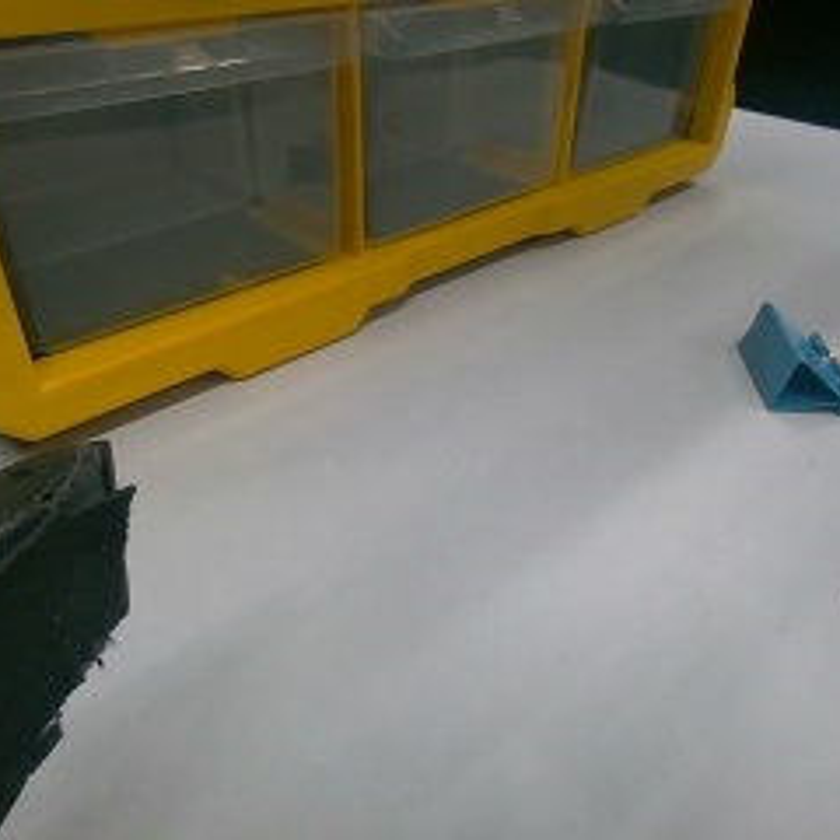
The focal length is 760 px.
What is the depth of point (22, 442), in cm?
22.7
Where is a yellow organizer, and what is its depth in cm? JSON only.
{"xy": [152, 180], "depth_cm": 21.6}
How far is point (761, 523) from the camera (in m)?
0.21
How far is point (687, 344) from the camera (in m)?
0.29
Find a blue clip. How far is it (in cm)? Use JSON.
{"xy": [796, 376], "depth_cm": 25.4}
